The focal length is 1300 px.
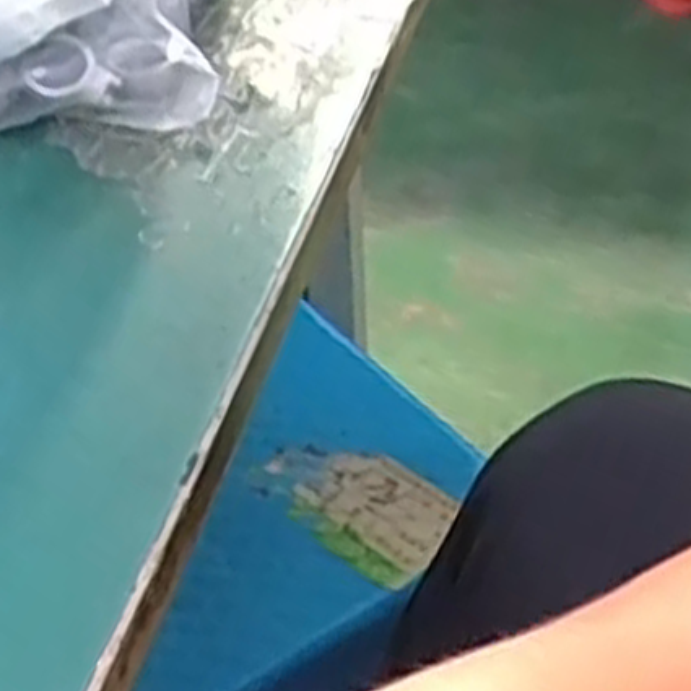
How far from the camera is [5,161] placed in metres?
0.417

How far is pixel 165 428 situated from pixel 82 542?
40 mm

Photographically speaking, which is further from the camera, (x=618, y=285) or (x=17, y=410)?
(x=618, y=285)

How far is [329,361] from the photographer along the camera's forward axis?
0.703 metres

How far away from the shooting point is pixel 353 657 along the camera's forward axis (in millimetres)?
582

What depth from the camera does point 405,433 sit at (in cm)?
66.4

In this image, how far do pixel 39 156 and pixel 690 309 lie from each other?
1.119 m

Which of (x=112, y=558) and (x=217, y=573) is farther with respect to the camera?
(x=217, y=573)

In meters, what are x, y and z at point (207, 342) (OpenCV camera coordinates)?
(-0.037, -0.001, 0.348)

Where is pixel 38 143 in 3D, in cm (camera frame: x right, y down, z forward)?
(-10.1, -6.7, 42.5)

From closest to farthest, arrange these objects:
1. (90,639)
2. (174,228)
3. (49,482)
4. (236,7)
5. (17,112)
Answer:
(90,639), (49,482), (174,228), (17,112), (236,7)

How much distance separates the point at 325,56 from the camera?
1.501ft

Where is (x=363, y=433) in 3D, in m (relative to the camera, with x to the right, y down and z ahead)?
(0.009, 0.045, 0.668)

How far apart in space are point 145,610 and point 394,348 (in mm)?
1107

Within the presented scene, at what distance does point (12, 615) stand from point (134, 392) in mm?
73

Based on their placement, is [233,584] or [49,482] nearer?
[49,482]

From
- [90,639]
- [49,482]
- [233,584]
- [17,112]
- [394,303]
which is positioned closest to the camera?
[90,639]

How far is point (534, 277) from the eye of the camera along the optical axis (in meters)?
1.458

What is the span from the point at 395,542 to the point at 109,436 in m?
0.312

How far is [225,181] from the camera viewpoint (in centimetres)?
40.2

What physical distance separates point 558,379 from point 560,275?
136 mm

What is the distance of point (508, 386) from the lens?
136.3 centimetres

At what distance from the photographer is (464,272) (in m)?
1.461
